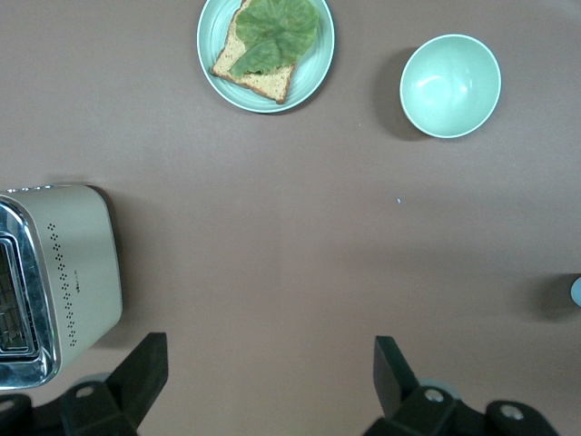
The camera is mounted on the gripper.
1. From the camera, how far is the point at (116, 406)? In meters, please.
The point at (116, 406) sits about 0.10 meters away.
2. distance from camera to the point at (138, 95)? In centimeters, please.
It's about 55 centimeters away.
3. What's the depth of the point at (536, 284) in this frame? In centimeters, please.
57 centimeters or so.
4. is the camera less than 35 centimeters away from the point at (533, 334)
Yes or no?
No.
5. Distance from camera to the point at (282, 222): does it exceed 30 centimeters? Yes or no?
Yes.
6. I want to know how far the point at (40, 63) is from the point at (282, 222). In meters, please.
roughly 0.45 meters
